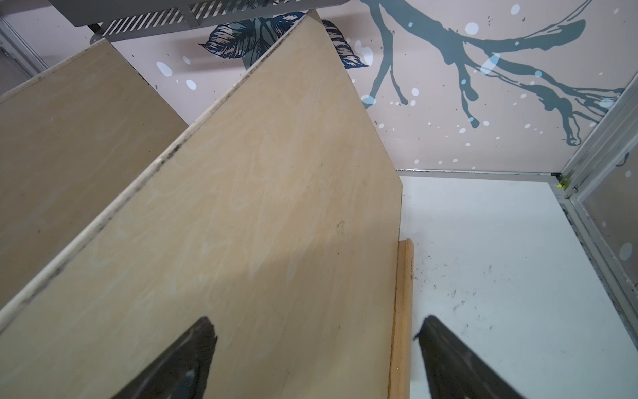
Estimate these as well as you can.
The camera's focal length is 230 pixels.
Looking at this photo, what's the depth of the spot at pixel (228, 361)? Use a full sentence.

The spot at pixel (228, 361) is at a depth of 12.1 cm.

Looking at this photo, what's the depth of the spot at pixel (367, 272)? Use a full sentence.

The spot at pixel (367, 272) is at a depth of 26.3 cm.

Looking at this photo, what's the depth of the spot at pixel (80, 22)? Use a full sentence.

The spot at pixel (80, 22) is at a depth of 30.2 cm.

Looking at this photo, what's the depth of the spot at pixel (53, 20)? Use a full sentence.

The spot at pixel (53, 20) is at a depth of 47.7 cm.

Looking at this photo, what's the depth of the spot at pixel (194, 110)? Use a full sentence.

The spot at pixel (194, 110) is at a depth of 57.8 cm.

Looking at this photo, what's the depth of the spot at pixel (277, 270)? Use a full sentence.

The spot at pixel (277, 270) is at a depth of 15.8 cm.

